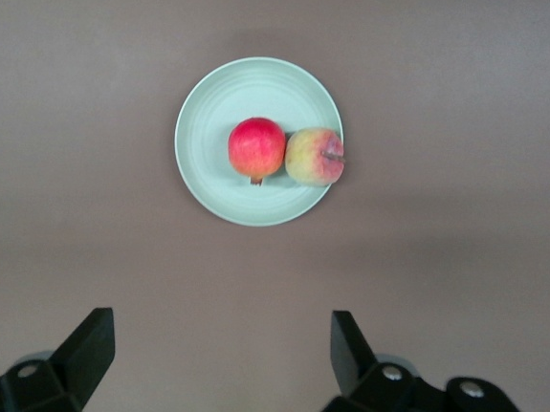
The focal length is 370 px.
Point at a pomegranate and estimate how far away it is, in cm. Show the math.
Position in the image: (257, 141)
Edges: (235, 169), (278, 126)
Size in pixels = sqrt((278 - 235)^2 + (169 - 126)^2) = 61 px
True size: about 7.7 cm
Depth = focal length * true size / size in pixels = 370 * 7.7 / 61 = 46.7 cm
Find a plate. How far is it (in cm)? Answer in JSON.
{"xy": [274, 89], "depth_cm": 50.0}
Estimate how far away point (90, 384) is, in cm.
12.8
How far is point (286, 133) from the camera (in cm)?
50.9
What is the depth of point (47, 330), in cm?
58.0
